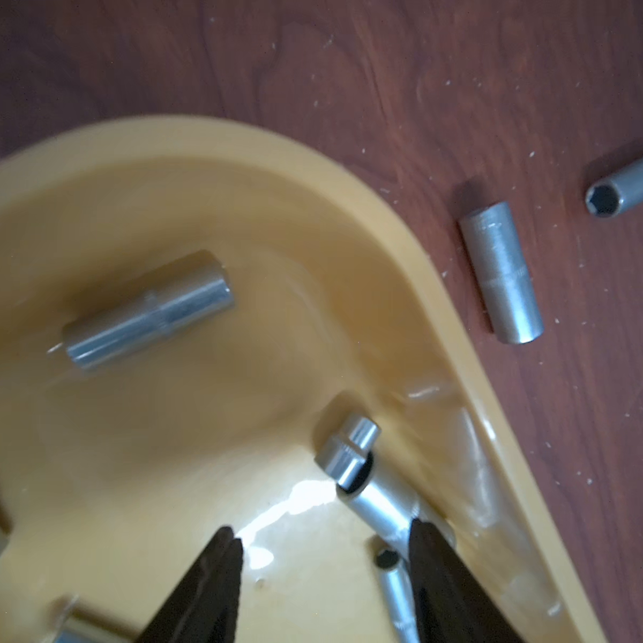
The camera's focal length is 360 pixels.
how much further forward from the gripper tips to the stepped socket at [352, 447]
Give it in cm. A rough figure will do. 3 cm
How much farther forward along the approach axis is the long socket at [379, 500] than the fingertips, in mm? 26 mm
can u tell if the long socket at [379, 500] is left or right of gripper right
